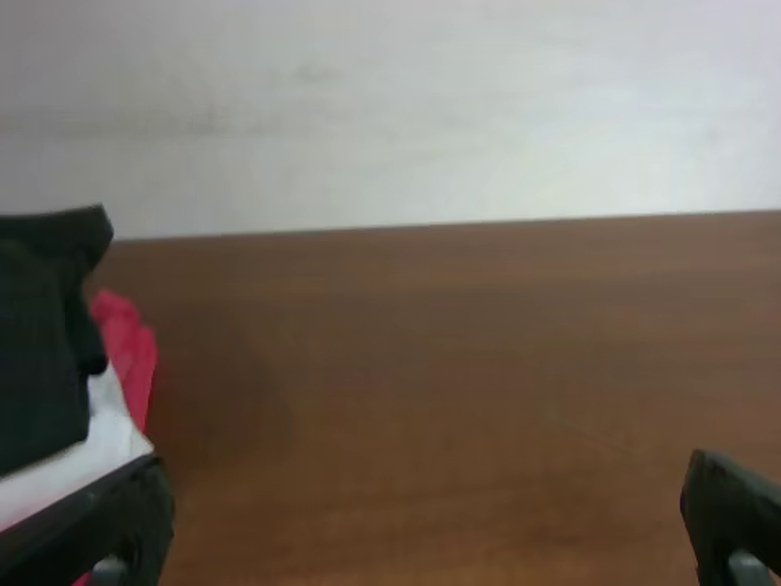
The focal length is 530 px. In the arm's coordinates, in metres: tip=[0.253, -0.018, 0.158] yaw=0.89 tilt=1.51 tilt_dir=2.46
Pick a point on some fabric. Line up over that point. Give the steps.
Fabric: at (4, 336)
Going straight down, the gripper lands: below the image
Offset right in the image ≈ -0.179 m
Offset up in the image ≈ 0.114 m
Image right, in the arm's axes = (cos(yaw), sin(yaw)) = (cos(0.89), sin(0.89)) = (0.629, 0.777)
Image up, in the arm's axes = (-sin(yaw), cos(yaw)) = (-0.777, 0.629)
Move = offset right × image right + offset up × image up = -0.179 × (0.629, 0.777) + 0.114 × (-0.777, 0.629) = (-0.201, -0.067) m
New position = tip + move = (0.253, -0.018) + (-0.201, -0.067) = (0.052, -0.085) m
Distance to move = √((-0.201)² + (-0.067)²) = 0.212 m
Lined up to begin with (within 0.02 m)? 0.212 ≥ 0.02, so no
